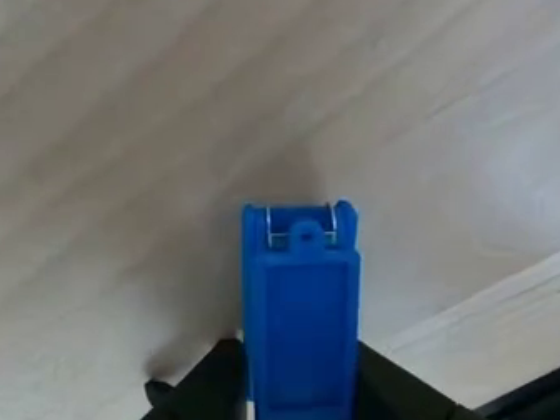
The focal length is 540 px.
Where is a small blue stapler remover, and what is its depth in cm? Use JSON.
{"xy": [300, 322], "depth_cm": 8.2}
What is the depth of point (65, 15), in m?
0.06
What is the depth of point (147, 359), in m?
0.10
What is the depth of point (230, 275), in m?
0.09
